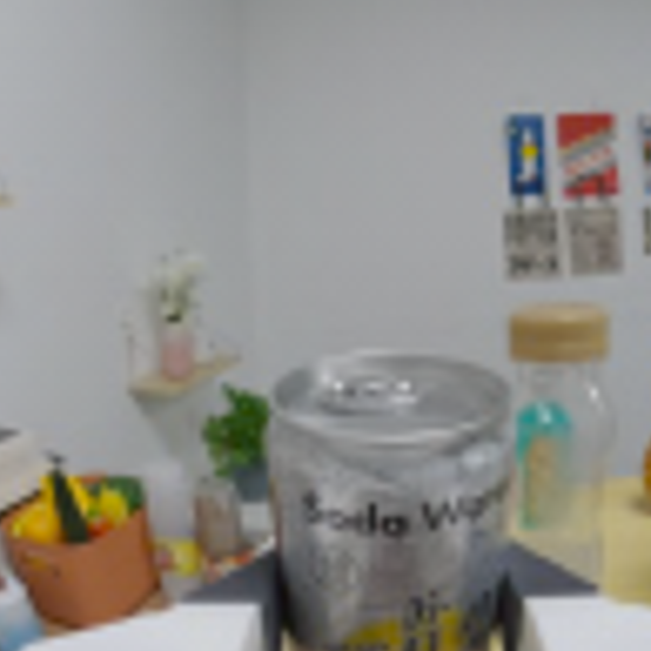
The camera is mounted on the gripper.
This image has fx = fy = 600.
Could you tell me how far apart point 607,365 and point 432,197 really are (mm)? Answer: About 858 mm, straight-line.
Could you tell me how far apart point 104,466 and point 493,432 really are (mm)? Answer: About 1358 mm, straight-line.
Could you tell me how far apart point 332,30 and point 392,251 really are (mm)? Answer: About 860 mm, straight-line.
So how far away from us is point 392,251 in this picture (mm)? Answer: It's about 2036 mm away.
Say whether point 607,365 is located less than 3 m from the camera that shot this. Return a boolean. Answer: true
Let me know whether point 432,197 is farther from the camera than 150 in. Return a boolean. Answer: false
